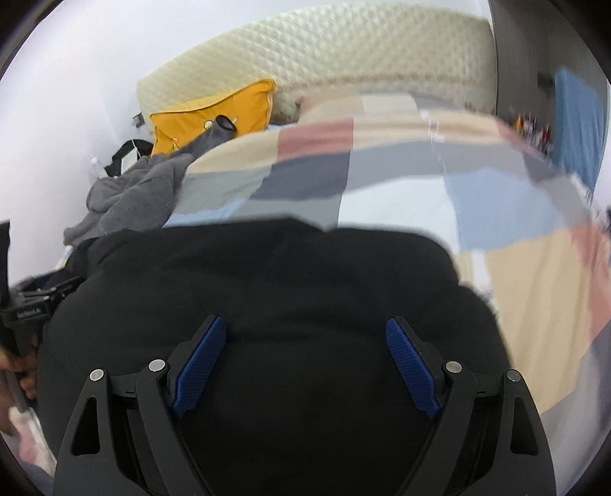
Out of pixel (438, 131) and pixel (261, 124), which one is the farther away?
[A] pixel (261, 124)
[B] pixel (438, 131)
A
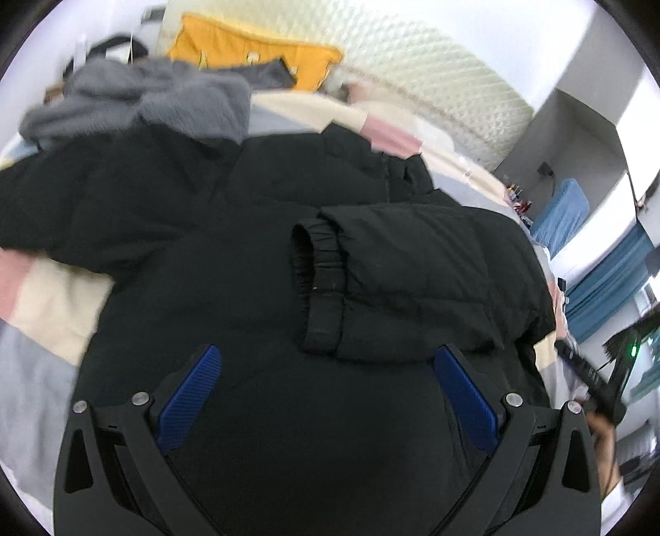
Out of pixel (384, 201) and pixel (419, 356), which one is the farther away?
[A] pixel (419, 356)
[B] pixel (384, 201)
B
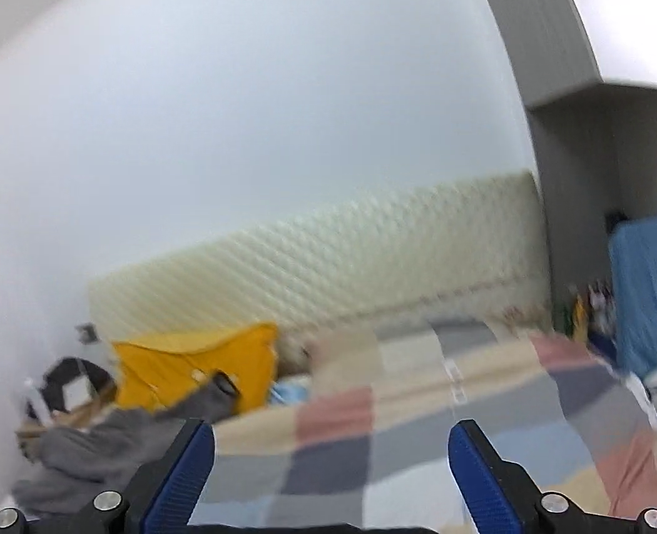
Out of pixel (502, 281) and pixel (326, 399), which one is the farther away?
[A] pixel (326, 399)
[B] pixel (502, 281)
B
